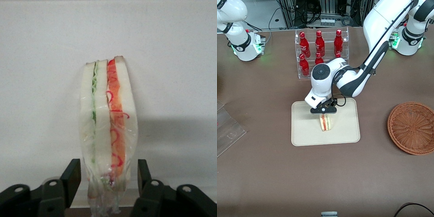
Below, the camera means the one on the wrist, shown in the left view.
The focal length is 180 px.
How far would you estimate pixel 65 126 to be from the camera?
0.228m

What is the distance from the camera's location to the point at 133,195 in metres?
0.231

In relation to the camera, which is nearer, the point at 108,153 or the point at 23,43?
the point at 108,153

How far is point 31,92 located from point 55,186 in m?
0.145

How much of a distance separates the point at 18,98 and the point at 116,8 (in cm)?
16.2

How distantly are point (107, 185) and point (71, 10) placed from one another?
0.641 feet

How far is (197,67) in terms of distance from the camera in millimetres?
208

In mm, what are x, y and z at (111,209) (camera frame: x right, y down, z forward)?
(2, 80, 136)

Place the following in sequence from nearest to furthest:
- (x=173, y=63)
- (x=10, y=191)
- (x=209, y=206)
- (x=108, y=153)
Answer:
(x=209, y=206), (x=10, y=191), (x=108, y=153), (x=173, y=63)

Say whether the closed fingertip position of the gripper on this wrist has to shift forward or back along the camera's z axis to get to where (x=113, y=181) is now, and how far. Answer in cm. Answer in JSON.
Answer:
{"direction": "back", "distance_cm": 3.0}

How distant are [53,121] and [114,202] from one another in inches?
5.18

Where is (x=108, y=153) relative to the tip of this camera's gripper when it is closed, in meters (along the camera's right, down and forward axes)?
(-0.001, -0.018, -0.022)

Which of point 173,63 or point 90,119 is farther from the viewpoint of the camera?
point 173,63

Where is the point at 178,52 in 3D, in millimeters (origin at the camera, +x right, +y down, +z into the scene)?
(86, -69, 208)

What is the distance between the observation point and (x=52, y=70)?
220 millimetres

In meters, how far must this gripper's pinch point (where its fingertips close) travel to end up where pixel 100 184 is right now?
0.030

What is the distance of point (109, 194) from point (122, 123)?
0.060m

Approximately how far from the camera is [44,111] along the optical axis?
22.7 centimetres

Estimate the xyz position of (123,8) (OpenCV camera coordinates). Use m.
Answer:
(0.018, -0.118, 0.207)

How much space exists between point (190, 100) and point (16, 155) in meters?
0.234

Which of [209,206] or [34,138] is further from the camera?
[34,138]

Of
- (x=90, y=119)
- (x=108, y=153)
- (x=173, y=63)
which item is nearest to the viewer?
(x=108, y=153)

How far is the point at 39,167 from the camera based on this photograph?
0.775 ft

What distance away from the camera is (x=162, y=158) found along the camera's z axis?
0.737 ft

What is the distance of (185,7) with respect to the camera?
202mm

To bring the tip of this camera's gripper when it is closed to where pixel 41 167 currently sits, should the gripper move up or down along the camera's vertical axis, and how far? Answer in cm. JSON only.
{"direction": "down", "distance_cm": 2.3}

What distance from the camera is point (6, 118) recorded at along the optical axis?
23.1 centimetres
